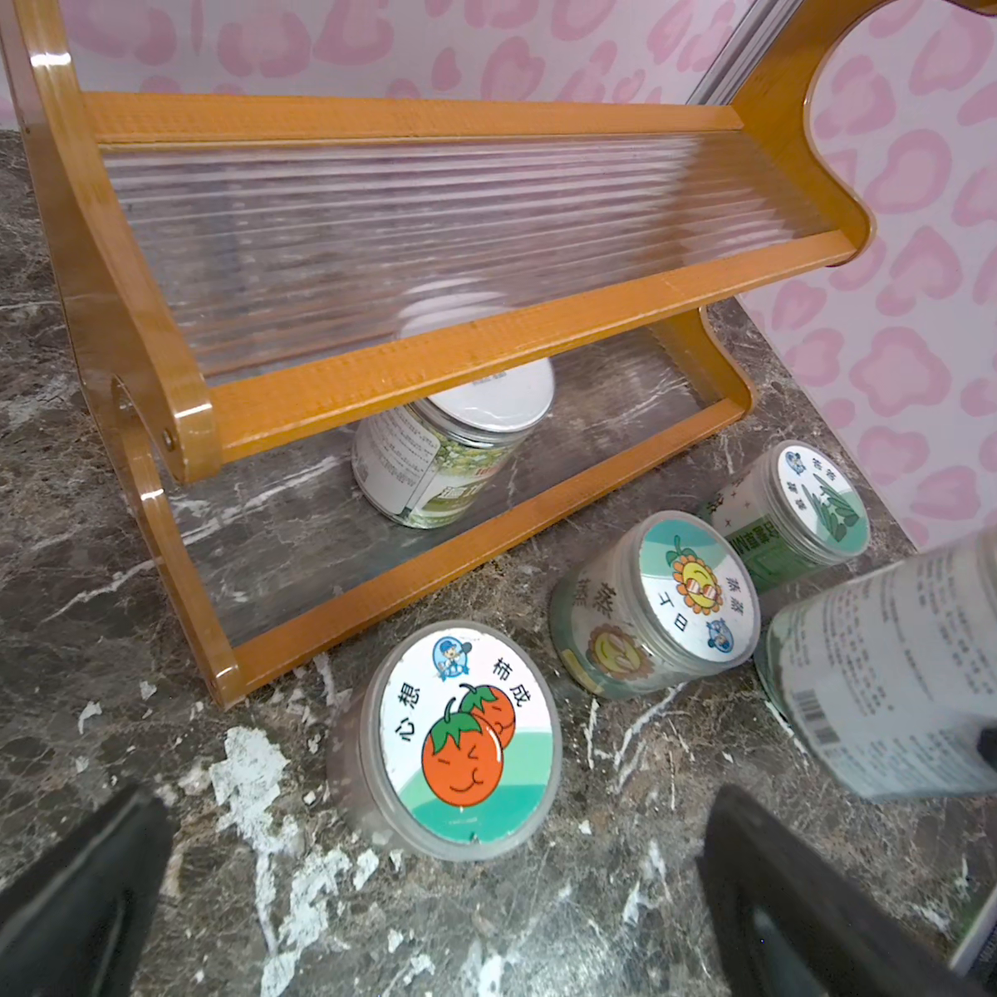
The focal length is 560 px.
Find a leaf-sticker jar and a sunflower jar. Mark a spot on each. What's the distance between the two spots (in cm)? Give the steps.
Leaf-sticker jar: at (789, 517), depth ~ 36.2 cm
Sunflower jar: at (656, 611), depth ~ 28.2 cm
Gap in the image plane ~ 12.6 cm
Depth gap = 36.2 - 28.2 = 8.0 cm
Straight-line distance = sqrt(gap in the image plane**2 + depth gap**2) = sqrt(12.6**2 + 8.0**2) = 14.9 cm
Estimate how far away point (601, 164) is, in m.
0.327
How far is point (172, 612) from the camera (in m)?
0.283
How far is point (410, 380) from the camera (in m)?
0.193
